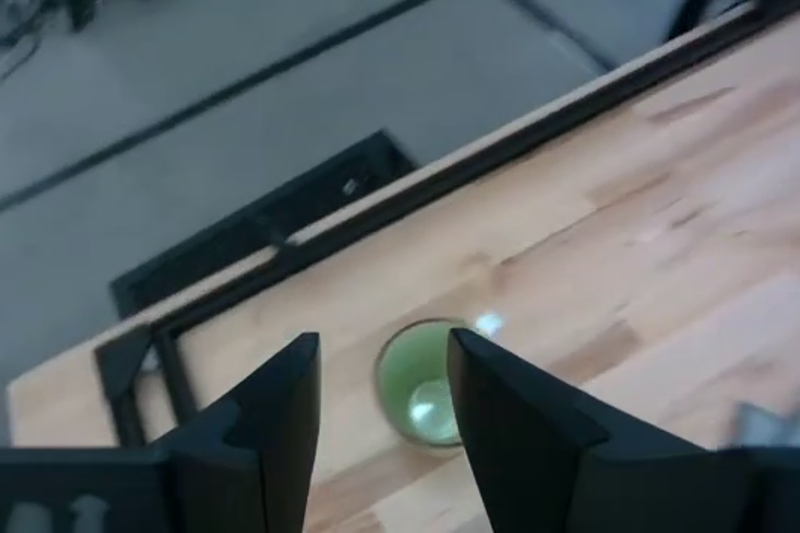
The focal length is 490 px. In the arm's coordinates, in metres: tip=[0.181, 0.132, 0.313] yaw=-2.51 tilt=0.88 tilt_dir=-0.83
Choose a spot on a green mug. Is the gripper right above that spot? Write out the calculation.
Green mug: pixel (410, 368)
Spot straight below the gripper: (401, 494)
Offset right in the image ~ 0.012 m
Offset up in the image ~ 0.071 m
Image right, in the arm's axes = (cos(yaw), sin(yaw)) = (cos(-2.51), sin(-2.51)) = (-0.807, -0.590)
Image up, in the arm's axes = (-sin(yaw), cos(yaw)) = (0.590, -0.807)
Move = offset right * image right + offset up * image up = 0.012 * (-0.807, -0.590) + 0.071 * (0.590, -0.807) = (0.032, -0.064) m
Target = tip + move = (0.181, 0.132) + (0.032, -0.064) = (0.213, 0.068) m
Length of the move = sqrt(0.032**2 + (-0.064)**2) = 0.072 m
Lined up (within 0.02 m)? 0.072 >= 0.02, so no
